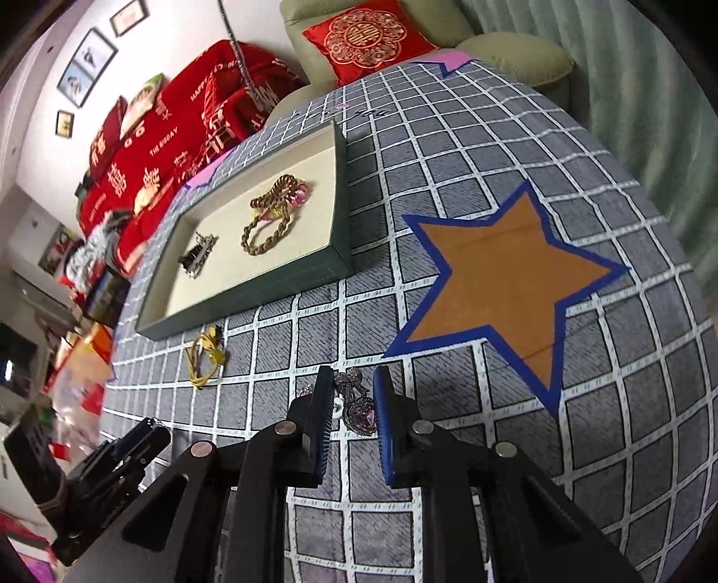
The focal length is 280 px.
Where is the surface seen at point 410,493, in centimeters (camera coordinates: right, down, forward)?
(3.0, 9.6, 11.6)

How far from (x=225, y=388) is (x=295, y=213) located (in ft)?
0.572

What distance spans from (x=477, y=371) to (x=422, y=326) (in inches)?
1.63

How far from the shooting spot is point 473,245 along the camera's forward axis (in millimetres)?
162

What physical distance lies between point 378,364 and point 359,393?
0.034 meters

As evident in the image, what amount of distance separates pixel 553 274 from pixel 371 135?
0.251 m

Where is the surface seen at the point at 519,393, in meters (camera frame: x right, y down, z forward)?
(0.084, 0.044, 0.115)

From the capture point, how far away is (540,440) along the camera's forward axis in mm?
99

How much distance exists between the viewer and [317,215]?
241mm

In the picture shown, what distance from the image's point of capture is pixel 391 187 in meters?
0.218

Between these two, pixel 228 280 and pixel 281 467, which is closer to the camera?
pixel 281 467

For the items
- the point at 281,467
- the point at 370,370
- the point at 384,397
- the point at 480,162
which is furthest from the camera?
the point at 480,162

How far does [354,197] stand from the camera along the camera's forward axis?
234 millimetres

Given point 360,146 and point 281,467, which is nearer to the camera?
point 281,467

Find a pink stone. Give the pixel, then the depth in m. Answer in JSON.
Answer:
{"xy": [359, 404], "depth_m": 0.123}

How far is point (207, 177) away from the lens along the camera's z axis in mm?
515

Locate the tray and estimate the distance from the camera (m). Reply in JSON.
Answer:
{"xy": [341, 197], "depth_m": 0.205}

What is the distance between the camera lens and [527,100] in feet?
0.656

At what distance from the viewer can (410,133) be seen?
0.247 m
